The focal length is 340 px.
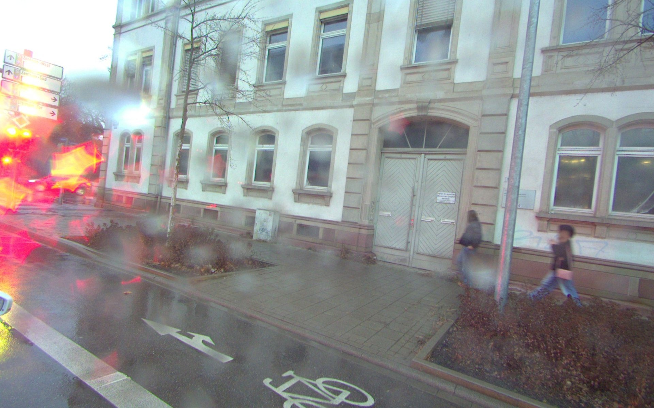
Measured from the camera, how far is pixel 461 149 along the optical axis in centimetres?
900

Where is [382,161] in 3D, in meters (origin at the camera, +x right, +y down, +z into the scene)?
(1.64, -1.51, 10.19)

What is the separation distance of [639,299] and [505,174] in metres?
3.47

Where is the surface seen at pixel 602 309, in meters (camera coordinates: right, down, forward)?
(5.52, 1.86, 6.76)

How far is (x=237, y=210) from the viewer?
498 inches

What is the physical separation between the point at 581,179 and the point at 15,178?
130ft

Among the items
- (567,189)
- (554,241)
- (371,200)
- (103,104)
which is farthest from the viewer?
(103,104)

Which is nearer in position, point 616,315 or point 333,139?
point 616,315

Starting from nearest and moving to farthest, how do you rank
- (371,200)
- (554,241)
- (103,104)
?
(554,241)
(371,200)
(103,104)

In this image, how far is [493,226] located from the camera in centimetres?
805

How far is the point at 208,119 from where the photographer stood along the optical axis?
13.8 metres

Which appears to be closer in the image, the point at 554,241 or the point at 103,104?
the point at 554,241

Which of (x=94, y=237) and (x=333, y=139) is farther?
(x=333, y=139)

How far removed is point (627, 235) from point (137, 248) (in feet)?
33.0

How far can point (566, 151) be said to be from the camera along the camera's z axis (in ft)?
24.9

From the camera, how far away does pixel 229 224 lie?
1284 centimetres

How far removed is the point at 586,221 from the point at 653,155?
5.80 feet

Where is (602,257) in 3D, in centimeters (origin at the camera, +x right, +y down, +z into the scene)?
(575, 90, 705)

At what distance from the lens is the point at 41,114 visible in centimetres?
1367

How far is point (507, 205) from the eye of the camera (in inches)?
315

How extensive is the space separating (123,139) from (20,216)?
6654 mm

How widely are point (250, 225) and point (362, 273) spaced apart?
232 inches

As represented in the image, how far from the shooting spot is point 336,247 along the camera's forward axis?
33.8 ft
